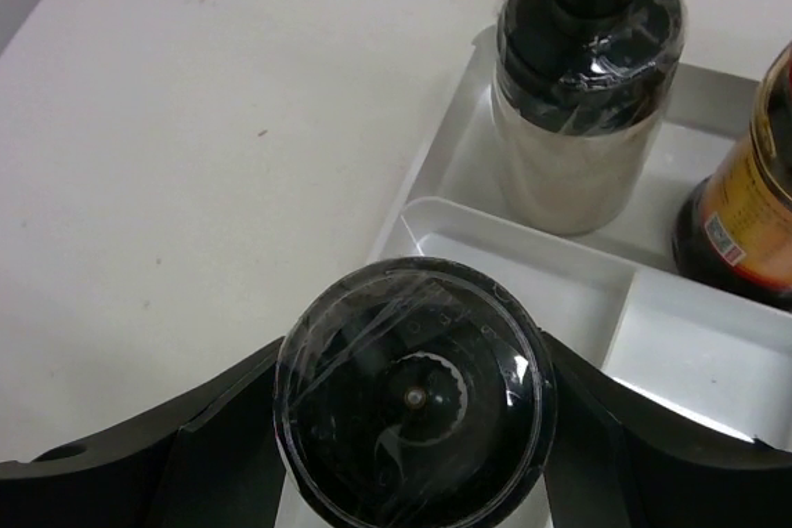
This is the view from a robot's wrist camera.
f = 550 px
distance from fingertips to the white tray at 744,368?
approx. 6.2 inches
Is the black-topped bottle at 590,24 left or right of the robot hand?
right
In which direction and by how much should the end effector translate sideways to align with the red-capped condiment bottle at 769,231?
4.4 inches right
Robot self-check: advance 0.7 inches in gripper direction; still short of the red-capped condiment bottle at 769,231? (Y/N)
Y
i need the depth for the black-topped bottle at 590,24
approx. 6.1 inches
